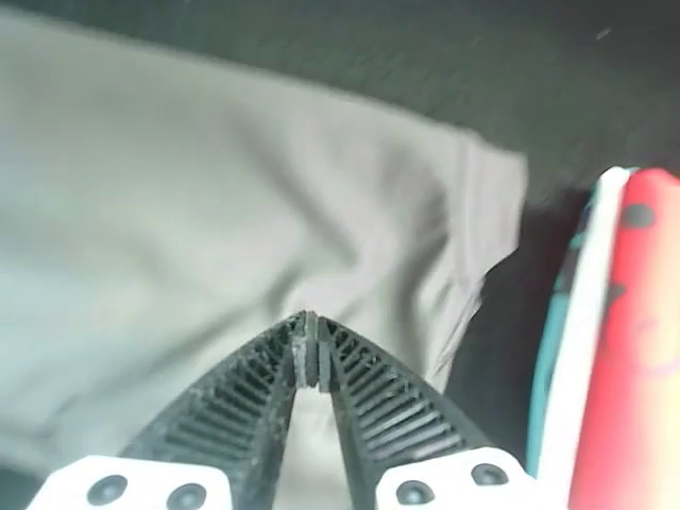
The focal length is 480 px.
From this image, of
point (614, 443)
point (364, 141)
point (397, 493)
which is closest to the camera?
point (397, 493)

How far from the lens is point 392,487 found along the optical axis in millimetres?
75

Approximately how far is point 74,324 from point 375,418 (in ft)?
0.479

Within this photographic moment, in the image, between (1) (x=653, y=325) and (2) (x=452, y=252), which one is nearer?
(1) (x=653, y=325)

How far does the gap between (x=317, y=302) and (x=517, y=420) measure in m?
0.101

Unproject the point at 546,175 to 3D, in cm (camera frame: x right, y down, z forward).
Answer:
(8.3, -3.5, 20.8)

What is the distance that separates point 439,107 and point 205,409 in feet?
0.517

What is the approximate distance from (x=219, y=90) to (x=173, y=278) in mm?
78

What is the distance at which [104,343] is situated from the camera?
18.8cm

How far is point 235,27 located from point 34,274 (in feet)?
0.410

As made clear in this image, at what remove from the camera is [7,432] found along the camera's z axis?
7.29 inches

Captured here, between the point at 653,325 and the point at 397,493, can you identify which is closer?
the point at 397,493

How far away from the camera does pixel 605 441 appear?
0.153 meters

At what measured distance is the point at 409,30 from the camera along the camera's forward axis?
202 mm

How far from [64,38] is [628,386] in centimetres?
23.9

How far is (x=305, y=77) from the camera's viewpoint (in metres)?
0.197

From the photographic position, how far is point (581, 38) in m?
0.211

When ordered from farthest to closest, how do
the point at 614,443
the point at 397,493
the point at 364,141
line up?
the point at 364,141
the point at 614,443
the point at 397,493

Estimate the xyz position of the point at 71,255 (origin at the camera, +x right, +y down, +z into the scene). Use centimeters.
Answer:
(-11.0, 0.0, 18.6)

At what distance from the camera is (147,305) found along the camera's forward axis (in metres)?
0.189

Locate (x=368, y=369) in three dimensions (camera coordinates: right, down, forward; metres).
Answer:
(0.003, 0.026, 0.110)

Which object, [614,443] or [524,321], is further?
[524,321]

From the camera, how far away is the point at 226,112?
0.635 ft
